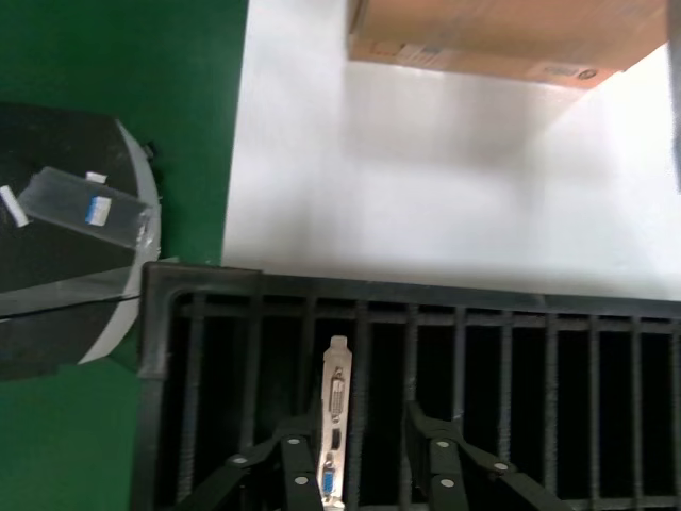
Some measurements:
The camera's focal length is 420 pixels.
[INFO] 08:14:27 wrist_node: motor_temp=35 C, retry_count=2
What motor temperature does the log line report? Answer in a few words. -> 35 C
Which one is more in the foreground, the container seen at (154, 320) or pixel (654, 69)? -> container seen at (154, 320)
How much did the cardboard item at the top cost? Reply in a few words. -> Can't tell from the photo.
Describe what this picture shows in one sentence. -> A robot gripper is positioned over a black slotted rack holding a metal bracket with connector ports, with a cardboard box on a white surface and a green floor or mat nearby.
Estimate the camera's range to pixel (334, 174). [inches] Just the number. -> 16.8
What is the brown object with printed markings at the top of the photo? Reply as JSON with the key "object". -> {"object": "cardboard box"}
Pixel (642, 300) is less than 6 inches from camera, true? True or false? -> false
From where the camera is, is pixel (426, 216) the more distant one compared to pixel (201, 223)? True or false? -> false
